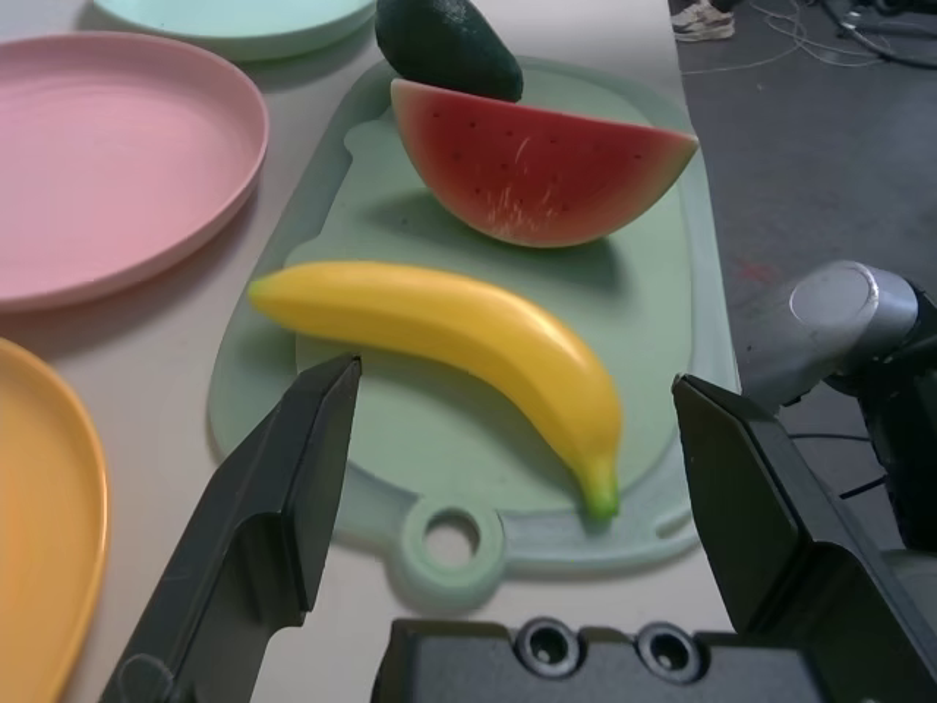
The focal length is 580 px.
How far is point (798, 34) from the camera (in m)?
2.085
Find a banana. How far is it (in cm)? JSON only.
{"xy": [456, 330], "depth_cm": 23.3}
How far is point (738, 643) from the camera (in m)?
0.062
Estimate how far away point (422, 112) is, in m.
0.268
